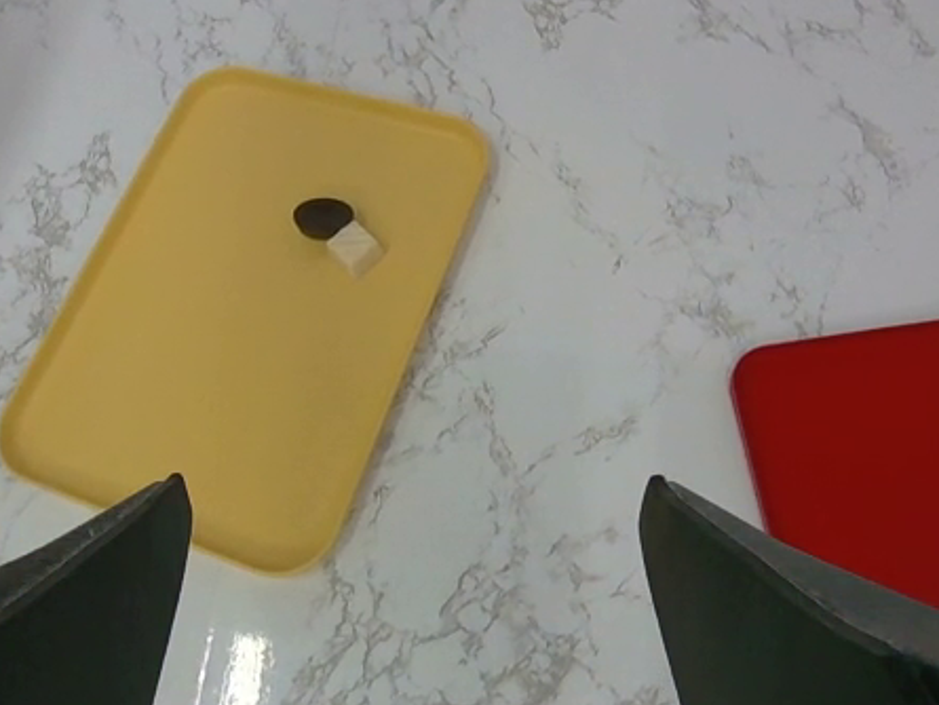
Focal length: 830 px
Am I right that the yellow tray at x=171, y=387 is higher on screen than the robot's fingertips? Yes.
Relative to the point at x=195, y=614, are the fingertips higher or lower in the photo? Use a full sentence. In the photo, the fingertips appear higher than the point at x=195, y=614.
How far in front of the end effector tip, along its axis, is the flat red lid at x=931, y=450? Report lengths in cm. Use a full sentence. Along the tool axis, the flat red lid at x=931, y=450 sits beyond the tool tip by 16.8 cm.
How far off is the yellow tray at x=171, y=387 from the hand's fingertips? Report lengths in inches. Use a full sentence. Distance from the claw tips to the yellow tray at x=171, y=387 is estimated at 14.7 in.
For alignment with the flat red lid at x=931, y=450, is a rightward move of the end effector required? yes
